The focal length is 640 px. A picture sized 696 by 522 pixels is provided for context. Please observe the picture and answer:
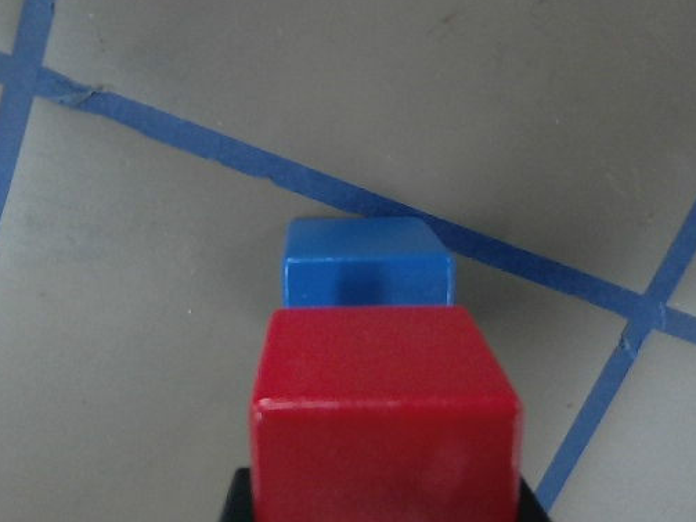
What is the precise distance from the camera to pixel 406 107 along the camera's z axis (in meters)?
0.22

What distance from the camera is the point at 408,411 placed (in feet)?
0.38

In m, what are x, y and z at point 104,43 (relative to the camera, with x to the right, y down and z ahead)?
(-0.079, -0.071, 0.207)

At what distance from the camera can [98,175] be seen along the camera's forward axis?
0.717ft

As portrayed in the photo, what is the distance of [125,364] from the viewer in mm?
239

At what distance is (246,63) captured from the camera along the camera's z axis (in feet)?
0.69

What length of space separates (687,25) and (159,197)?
0.612 feet

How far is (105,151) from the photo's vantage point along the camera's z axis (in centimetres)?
21.7

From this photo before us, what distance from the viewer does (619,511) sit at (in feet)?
0.89

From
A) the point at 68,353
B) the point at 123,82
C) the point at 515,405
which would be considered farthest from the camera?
the point at 68,353

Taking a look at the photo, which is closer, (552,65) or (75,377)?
(552,65)

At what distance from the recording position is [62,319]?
0.762 feet

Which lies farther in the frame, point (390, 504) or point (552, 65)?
point (552, 65)

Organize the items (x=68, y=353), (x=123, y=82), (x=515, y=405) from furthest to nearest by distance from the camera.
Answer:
(x=68, y=353)
(x=123, y=82)
(x=515, y=405)

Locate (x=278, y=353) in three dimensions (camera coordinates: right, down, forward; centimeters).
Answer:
(-1.5, 2.0, 13.5)

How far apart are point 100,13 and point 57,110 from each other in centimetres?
3.5

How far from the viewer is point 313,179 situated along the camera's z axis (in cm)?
22.4

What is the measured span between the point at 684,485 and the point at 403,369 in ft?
0.67

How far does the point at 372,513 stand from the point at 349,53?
148mm

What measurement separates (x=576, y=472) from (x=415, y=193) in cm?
13.5

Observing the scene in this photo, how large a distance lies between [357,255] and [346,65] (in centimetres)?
7.0

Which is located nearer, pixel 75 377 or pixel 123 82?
pixel 123 82

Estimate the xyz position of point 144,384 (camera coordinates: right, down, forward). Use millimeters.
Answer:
(-77, 47, 241)
